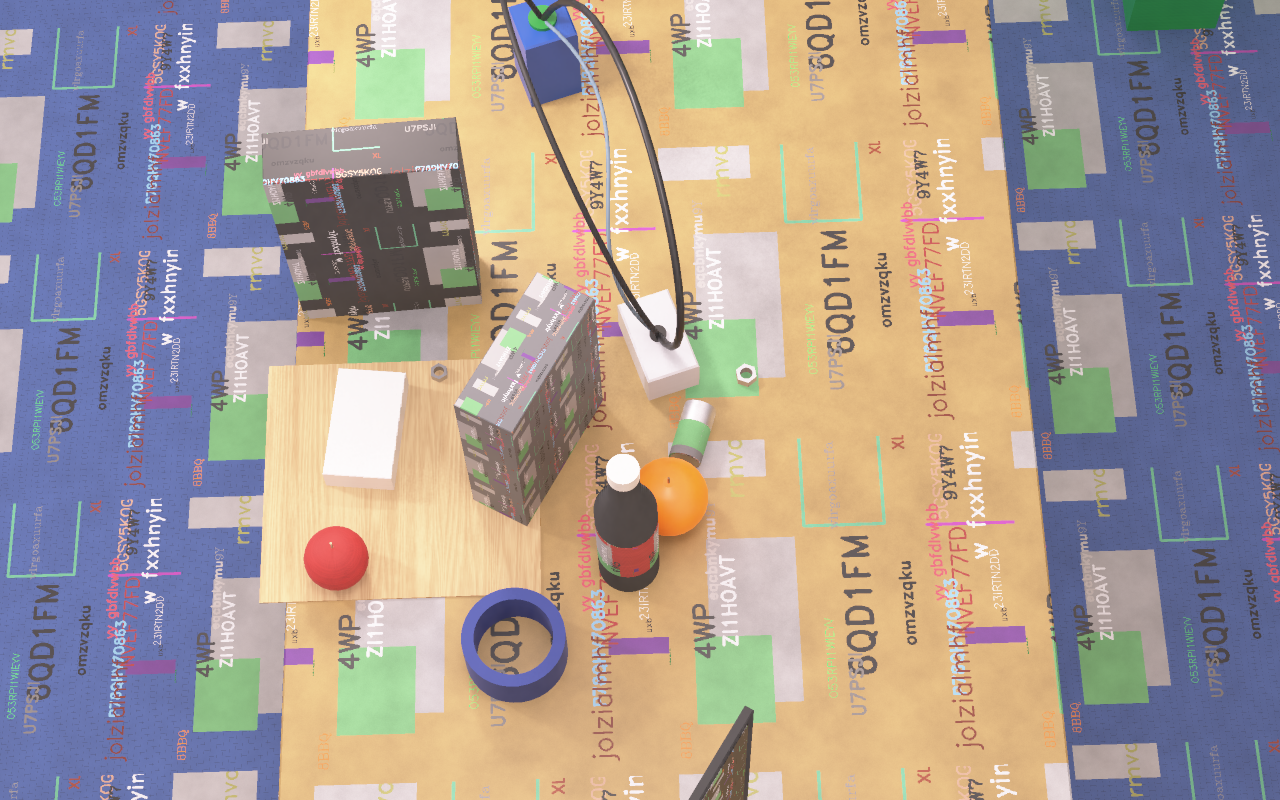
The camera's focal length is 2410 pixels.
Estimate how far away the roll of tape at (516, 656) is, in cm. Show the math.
Actual span ≈ 10.8 cm
Edges: (503, 589), (525, 700)
Apparent span = sqrt((525 - 503)^2 + (700 - 589)^2) = 113 px
Depth = focal length * actual span / apparent span = 2410 * 10.8 / 113 = 230.3 cm
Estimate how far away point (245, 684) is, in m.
3.249
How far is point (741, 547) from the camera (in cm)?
238.3
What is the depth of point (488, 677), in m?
2.280
